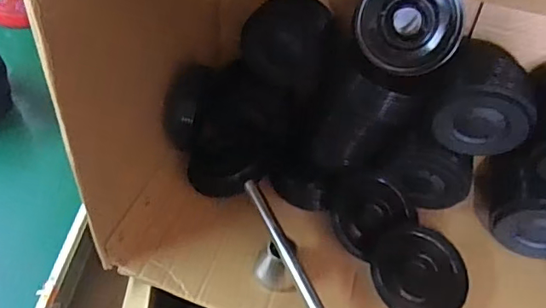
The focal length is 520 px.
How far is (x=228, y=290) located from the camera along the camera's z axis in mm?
652

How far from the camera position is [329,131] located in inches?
29.07

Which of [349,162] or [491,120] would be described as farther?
[349,162]

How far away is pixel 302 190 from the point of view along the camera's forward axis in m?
0.752

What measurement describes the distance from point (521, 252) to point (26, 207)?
66.1cm

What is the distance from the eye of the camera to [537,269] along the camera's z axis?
2.208 feet

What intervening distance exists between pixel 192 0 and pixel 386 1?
284 millimetres

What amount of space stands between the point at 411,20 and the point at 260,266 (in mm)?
352

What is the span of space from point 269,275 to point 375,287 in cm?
13.1

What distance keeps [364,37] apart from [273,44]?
13.9 cm

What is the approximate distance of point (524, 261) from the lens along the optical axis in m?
0.680

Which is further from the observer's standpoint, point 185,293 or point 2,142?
point 2,142

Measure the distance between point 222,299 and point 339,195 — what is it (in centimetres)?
21.5

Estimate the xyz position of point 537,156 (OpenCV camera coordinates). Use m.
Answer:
(0.307, 0.003, 0.607)

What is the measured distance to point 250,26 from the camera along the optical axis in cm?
72.4

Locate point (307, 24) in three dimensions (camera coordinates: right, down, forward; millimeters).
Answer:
(48, -179, 721)

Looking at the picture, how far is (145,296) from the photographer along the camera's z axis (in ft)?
2.100

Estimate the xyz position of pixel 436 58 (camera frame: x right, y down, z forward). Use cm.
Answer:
(19.8, -11.5, 63.2)

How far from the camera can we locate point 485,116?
627 mm

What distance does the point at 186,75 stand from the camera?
2.395 feet

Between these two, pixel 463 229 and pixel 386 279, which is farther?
pixel 463 229
